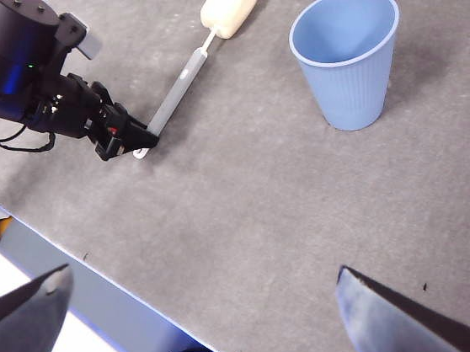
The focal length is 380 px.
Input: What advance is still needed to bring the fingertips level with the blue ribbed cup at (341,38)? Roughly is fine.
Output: 26 cm
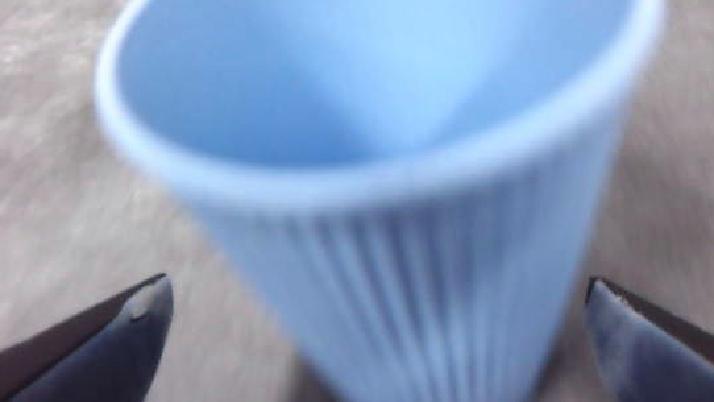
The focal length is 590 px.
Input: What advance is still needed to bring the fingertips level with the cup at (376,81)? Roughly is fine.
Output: 2 cm
